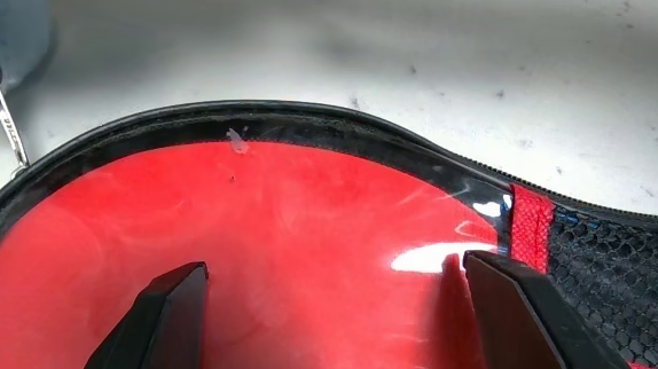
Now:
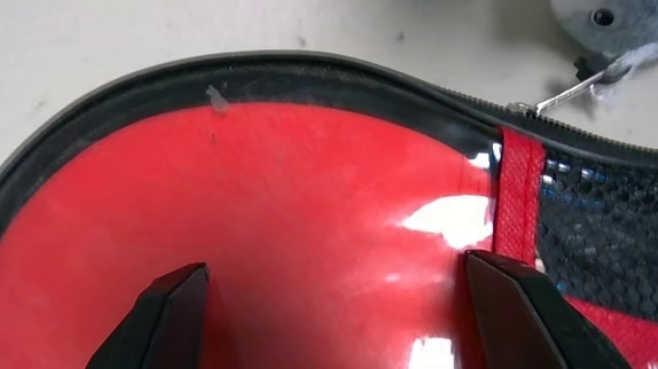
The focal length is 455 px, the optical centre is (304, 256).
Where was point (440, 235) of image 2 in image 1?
hidden
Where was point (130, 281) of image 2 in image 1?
[227, 240]
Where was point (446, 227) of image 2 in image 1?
hidden
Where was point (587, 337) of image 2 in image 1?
on the gripper
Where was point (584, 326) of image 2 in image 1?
on the gripper
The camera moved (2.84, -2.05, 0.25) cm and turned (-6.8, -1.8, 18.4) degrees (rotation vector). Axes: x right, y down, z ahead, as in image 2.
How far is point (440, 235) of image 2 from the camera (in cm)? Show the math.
Same point in image 1: hidden, so can't triangulate
Depth ≈ 12.8 cm
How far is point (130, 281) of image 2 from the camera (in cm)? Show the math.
Same point in image 1: (227, 240)
Lens distortion: small
Corrected for the turn = (227, 240) rotated by (6.8, 1.8, -18.4) degrees = (231, 210)
Shift in x = 231 - 130 = 101 px
Pixels from centre = 231 - 304 = -73 px
Depth = (focal length · move right - pixels from centre · move ahead) / shift = (455 · 2.84 - (-73) · 0.25) / 101 = (1292.2 - (-18.25)) / 101 = 1310.45 / 101 = 13.0 cm
